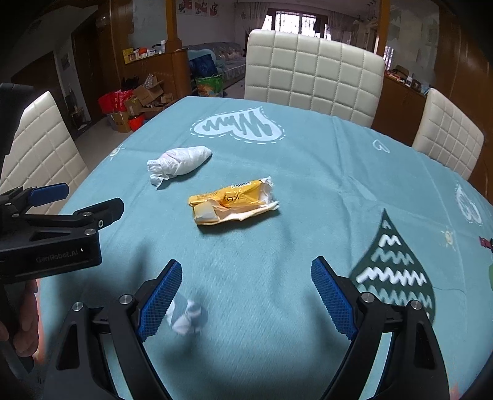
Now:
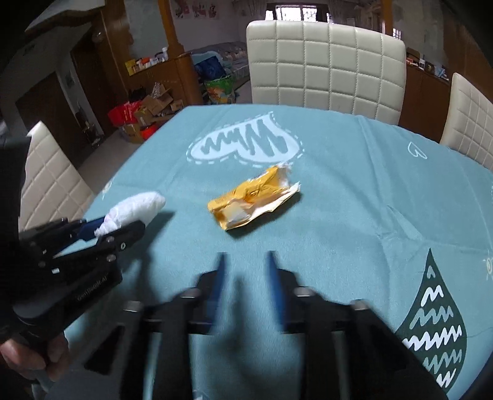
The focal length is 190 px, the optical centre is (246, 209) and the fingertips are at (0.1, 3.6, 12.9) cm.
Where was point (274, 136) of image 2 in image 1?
[262, 124]
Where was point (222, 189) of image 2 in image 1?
[219, 156]
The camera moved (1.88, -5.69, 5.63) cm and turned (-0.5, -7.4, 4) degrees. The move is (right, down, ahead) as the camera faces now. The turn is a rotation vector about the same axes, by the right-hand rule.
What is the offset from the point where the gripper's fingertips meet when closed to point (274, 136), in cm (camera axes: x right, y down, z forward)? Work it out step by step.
Match in image 1: (262, 124)
Lens distortion: too large to triangulate
Estimated depth ≈ 26.3 cm
Right of the camera ≈ 4.1 cm
Down from the camera ≈ -10.8 cm
Offset = (right, down, depth) - fingertips = (4.1, -10.8, 26.3) - (0.1, 3.6, 12.9) = (4.0, -14.4, 13.4) cm
Would closing now pinch that exact spot? no
